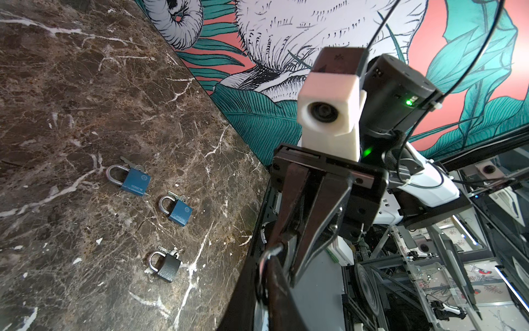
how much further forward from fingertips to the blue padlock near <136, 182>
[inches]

8.1

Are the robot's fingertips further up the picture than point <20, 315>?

yes

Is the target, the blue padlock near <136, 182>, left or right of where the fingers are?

left

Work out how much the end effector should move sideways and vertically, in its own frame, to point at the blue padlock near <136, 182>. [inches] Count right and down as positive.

(-8.0, 3.4)

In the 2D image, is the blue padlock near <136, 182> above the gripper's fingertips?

yes

